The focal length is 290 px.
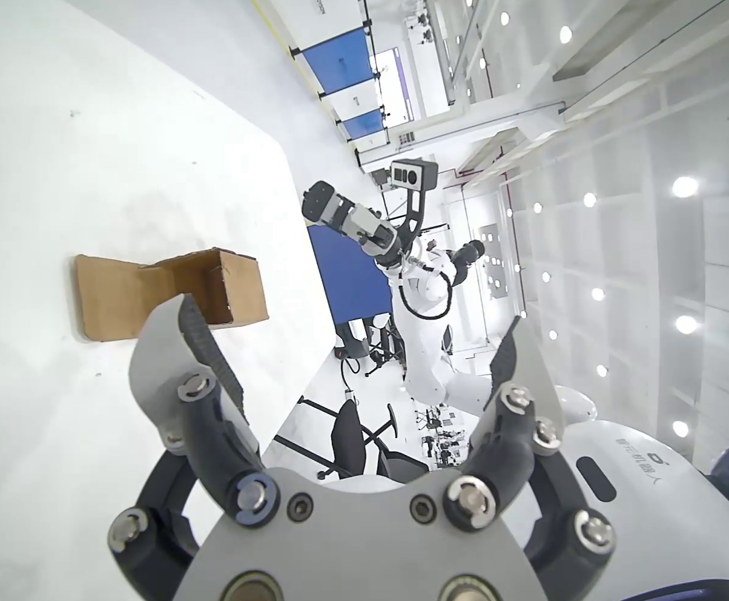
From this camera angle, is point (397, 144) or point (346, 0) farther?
point (397, 144)

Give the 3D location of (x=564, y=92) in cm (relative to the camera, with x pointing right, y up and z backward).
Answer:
(307.8, 320.0, -430.8)

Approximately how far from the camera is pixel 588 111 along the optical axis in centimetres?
403.4

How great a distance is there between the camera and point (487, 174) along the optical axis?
666.5 cm

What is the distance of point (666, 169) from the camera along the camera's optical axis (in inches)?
131.52

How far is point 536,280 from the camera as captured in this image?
6428mm

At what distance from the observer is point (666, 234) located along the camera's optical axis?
11.493 ft

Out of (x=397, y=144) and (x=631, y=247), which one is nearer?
(x=631, y=247)

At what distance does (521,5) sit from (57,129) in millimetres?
6520

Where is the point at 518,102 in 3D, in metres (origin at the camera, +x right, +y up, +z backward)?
(2.507, 3.225, -4.636)

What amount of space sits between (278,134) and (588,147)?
15.438ft

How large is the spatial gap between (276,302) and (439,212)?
23.081ft

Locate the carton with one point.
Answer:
(164, 296)

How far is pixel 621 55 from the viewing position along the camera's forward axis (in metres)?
3.280

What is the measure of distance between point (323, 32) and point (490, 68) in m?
3.600

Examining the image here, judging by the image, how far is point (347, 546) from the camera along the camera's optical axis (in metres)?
0.051

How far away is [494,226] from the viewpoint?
6826 millimetres

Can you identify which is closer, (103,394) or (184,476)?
(184,476)
